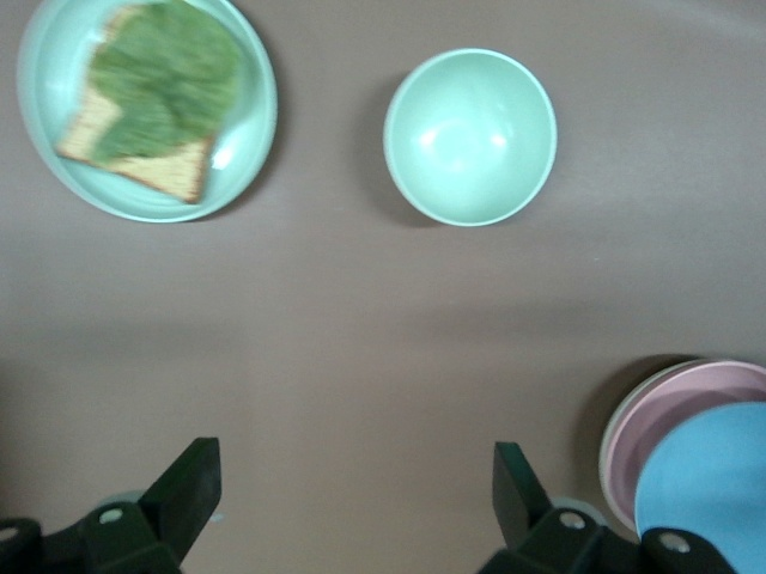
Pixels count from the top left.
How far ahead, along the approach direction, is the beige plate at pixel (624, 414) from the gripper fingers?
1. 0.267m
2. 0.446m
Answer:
1.
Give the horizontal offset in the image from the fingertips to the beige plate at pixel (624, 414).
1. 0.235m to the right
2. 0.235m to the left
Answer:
1.
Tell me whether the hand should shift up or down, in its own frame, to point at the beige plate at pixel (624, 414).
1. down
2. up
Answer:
1.
